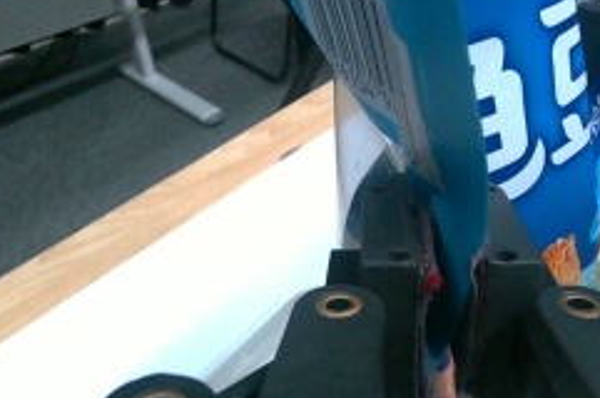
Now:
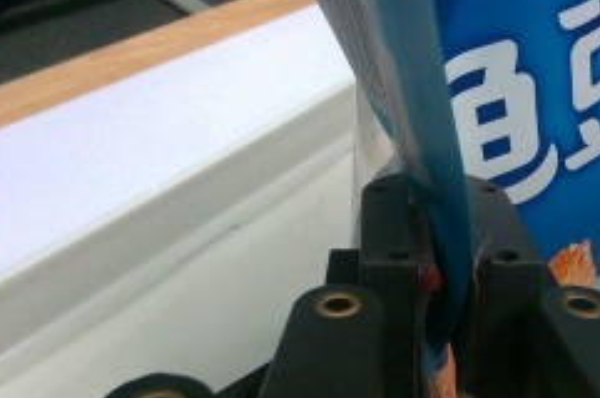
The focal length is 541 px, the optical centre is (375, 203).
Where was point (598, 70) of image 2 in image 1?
moved
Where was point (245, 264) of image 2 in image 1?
out of view
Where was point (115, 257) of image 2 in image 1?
out of view
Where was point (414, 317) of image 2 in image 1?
on the gripper
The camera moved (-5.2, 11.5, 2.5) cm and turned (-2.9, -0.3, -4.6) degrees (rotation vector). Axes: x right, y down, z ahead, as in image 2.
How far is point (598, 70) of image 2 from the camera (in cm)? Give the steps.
Match in image 1: it moved, so can't triangulate
Depth ~ 9.8 cm
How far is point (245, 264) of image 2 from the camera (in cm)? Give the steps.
Match in image 1: out of view, so can't triangulate
Depth ~ 25.5 cm
